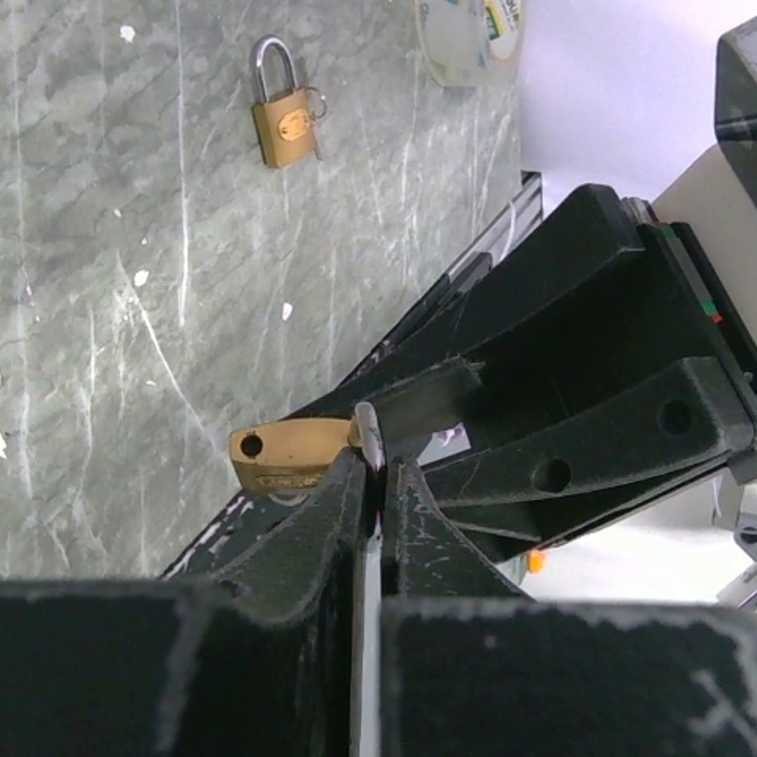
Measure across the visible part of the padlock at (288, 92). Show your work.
Actual size ≈ 5.7 cm
Endpoints: (288, 49), (288, 164)
Apparent size = 164 - 49 = 115 px
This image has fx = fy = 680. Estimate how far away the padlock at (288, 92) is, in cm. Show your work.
Distance = focal length × actual size / apparent size = 680 × 5.7 / 115 = 33.7 cm
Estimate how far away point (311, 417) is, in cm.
18.6
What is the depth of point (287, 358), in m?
0.395
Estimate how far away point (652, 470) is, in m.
0.156
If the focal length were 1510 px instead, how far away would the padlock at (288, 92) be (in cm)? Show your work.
Distance = focal length × actual size / apparent size = 1510 × 5.7 / 115 = 74.8 cm
